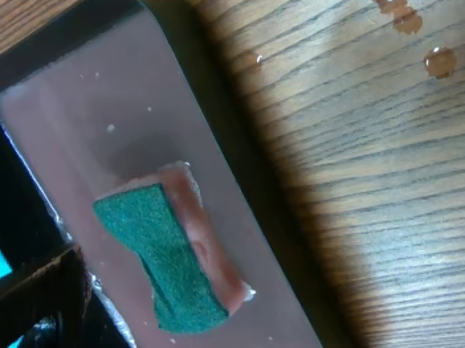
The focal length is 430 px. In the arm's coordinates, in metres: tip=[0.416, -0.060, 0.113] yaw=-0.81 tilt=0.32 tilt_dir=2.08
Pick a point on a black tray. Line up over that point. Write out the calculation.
Black tray: pixel (58, 126)
Where the gripper would land: (369, 103)
Gap right in the image ≈ -0.189 m
Gap up in the image ≈ -0.036 m
Image right, in the arm's axes = (cos(yaw), sin(yaw)) = (cos(-0.81), sin(-0.81)) = (0.689, -0.724)
Image up, in the arm's axes = (-sin(yaw), cos(yaw)) = (0.724, 0.689)
Move = gap right × image right + gap up × image up = -0.189 × (0.689, -0.724) + (-0.036) × (0.724, 0.689) = (-0.156, 0.112) m
Target = tip + move = (0.416, -0.060) + (-0.156, 0.112) = (0.260, 0.052) m
Distance to move = √((-0.156)² + 0.112²) = 0.192 m
Lined up before moving (within 0.02 m)? 0.192 ≥ 0.02, so no
